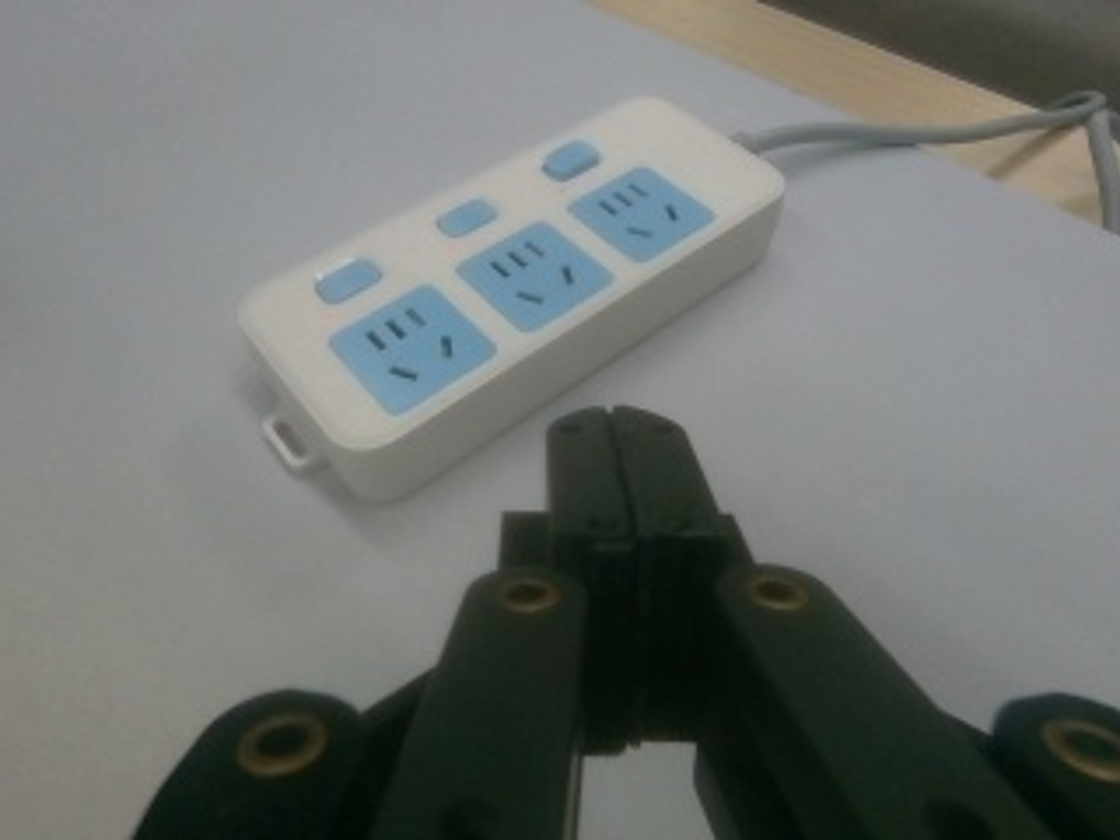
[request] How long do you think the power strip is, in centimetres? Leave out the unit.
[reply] 17.8
